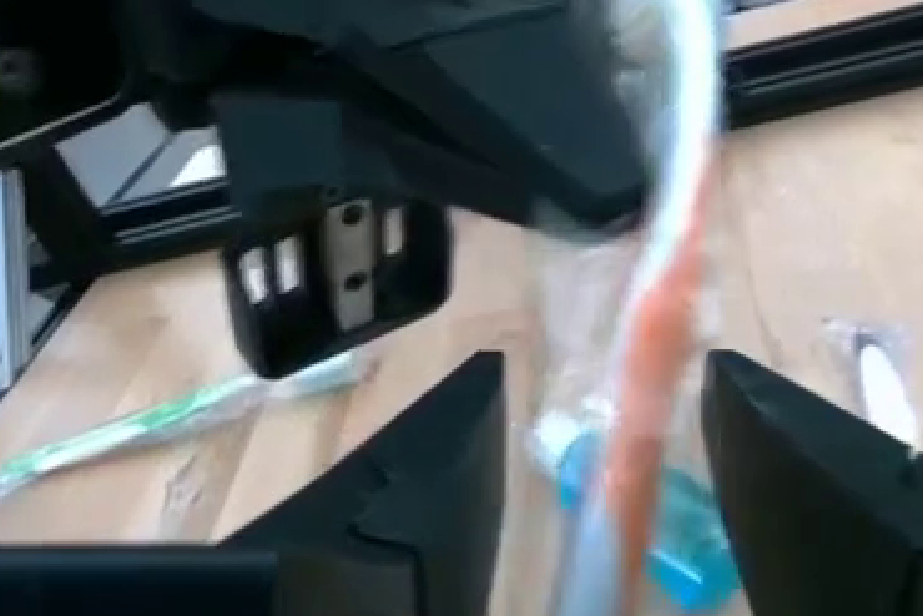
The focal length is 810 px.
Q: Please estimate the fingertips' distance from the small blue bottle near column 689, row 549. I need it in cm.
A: About 16.0 cm straight-line.
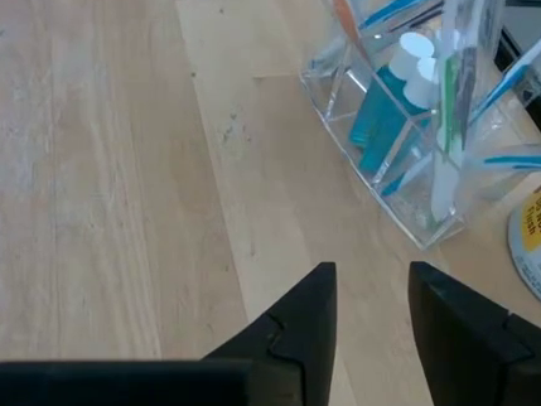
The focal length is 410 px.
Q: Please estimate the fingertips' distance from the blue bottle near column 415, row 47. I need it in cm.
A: About 18.0 cm straight-line.
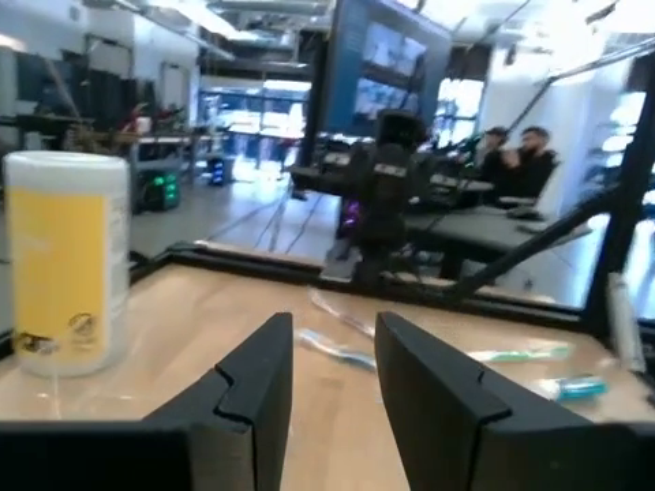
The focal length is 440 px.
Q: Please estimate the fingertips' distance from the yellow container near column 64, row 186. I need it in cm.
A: About 35.5 cm straight-line.
